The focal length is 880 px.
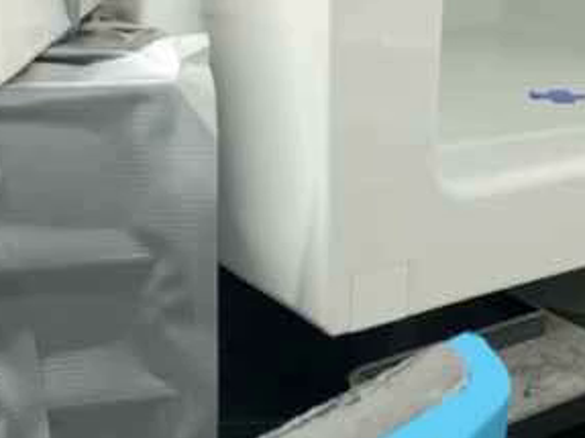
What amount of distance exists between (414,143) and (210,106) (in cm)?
5.5

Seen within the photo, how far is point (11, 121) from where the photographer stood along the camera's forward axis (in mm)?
192

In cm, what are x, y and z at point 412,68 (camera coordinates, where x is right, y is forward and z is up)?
(2.9, 21.6, 3.7)

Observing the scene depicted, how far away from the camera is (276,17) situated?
21.8 cm

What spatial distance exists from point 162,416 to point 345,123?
85mm

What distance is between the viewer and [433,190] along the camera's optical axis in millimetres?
231

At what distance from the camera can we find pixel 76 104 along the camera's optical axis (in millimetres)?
193

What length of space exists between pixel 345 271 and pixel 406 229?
20mm

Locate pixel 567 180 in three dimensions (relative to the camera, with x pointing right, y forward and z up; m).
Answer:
(0.080, 0.255, 0.011)

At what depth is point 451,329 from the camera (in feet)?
0.887

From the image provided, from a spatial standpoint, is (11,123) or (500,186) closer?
(11,123)

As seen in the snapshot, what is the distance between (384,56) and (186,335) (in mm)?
82

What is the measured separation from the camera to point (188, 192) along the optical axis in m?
0.203

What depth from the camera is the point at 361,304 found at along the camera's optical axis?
0.231 meters

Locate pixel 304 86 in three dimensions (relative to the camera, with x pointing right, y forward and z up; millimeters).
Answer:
(3, 214, 32)

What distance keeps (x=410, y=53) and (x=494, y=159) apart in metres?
0.056

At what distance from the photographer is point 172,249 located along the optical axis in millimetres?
207

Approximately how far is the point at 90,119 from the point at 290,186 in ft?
0.180

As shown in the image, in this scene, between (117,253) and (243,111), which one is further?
(243,111)

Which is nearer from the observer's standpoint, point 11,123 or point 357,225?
point 11,123

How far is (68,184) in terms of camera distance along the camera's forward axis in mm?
199
